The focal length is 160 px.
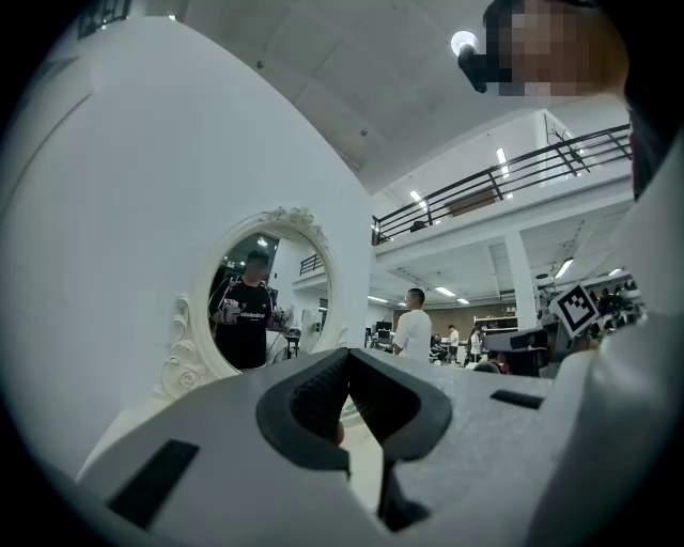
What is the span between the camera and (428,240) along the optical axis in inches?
100.45

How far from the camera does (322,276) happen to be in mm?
704

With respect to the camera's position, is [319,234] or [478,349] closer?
[319,234]

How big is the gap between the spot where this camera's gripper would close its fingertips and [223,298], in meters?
0.521

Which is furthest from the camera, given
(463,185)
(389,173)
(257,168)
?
(389,173)

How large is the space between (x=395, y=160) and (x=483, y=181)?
2.266m

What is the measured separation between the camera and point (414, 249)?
2764mm

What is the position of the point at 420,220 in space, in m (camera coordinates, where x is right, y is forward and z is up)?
(1.511, 2.953, 1.003)

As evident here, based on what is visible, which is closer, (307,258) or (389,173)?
(307,258)

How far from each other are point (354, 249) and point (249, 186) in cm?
55.9

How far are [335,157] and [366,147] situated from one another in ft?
13.349

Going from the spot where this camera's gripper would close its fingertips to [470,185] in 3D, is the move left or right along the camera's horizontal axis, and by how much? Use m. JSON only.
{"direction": "right", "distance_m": 2.437}

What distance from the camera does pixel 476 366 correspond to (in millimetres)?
1374

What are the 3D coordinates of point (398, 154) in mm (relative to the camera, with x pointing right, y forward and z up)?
(1402, 3562, 3058)

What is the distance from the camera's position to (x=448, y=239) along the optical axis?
7.447 ft

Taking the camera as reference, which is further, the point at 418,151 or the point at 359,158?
the point at 359,158

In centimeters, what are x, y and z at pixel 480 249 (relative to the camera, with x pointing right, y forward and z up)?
(219.8, 214.2, 34.8)

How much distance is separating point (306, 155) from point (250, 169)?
0.335 m

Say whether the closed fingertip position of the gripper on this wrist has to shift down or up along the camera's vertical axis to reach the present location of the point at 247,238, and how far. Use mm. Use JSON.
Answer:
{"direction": "up", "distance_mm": 166}

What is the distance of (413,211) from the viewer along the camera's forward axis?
3196 millimetres

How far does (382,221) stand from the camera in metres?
3.806

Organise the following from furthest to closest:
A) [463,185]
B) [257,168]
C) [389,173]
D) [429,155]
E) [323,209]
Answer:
[389,173] > [429,155] > [463,185] > [323,209] > [257,168]

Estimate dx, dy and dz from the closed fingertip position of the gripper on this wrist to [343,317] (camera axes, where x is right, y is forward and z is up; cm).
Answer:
(-1.2, 57.7, -15.2)

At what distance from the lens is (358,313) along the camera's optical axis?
785 millimetres

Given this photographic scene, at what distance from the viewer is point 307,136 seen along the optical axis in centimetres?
75.9

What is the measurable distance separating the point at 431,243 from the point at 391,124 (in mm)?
3215

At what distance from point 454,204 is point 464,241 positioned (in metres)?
0.980
